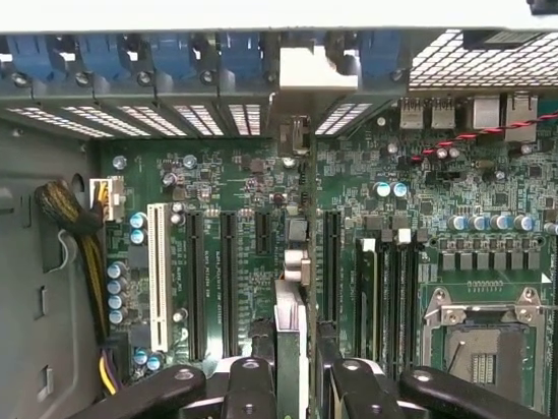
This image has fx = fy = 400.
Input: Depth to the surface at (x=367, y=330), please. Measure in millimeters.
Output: 244 millimeters
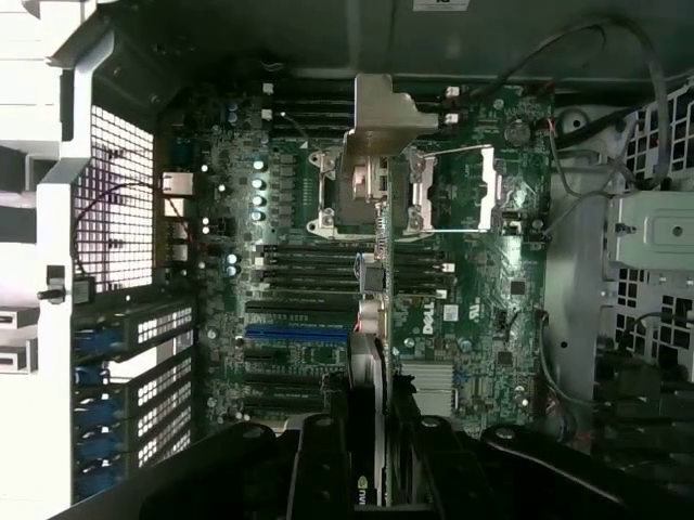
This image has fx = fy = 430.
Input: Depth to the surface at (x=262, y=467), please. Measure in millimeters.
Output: 95 millimeters
